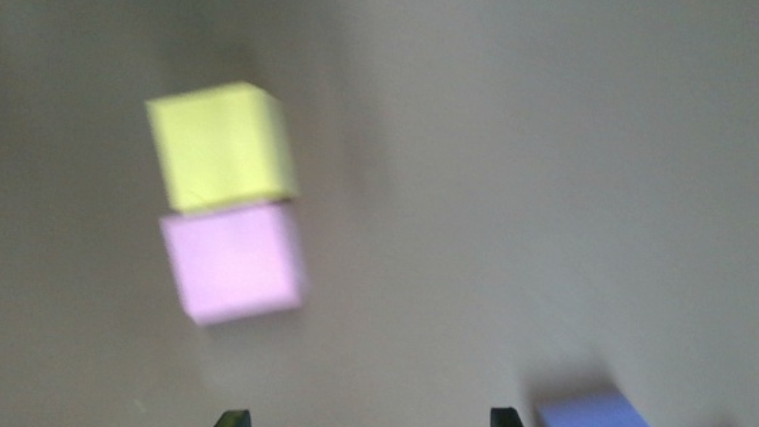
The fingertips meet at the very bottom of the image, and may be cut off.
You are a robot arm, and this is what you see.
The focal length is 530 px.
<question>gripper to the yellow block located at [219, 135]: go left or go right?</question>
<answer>Should be left.</answer>
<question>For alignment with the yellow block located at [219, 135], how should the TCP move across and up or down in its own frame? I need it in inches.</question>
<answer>The gripper should go 3.8 inches to the left and 3.9 inches up.</answer>
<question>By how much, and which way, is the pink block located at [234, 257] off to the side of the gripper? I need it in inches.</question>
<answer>Around 3.5 inches to the left.</answer>
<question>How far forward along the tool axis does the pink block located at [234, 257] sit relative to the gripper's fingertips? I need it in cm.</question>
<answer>15.4 centimetres from the fingertips.</answer>
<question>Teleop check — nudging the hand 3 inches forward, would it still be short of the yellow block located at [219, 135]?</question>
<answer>yes</answer>
